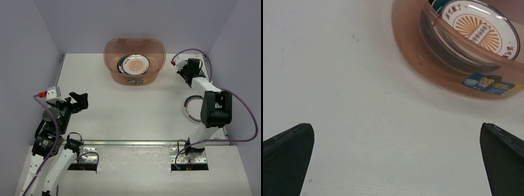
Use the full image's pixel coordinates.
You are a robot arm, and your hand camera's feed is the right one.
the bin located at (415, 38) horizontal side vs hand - Right.
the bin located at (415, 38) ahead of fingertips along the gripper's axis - 34.9 centimetres.
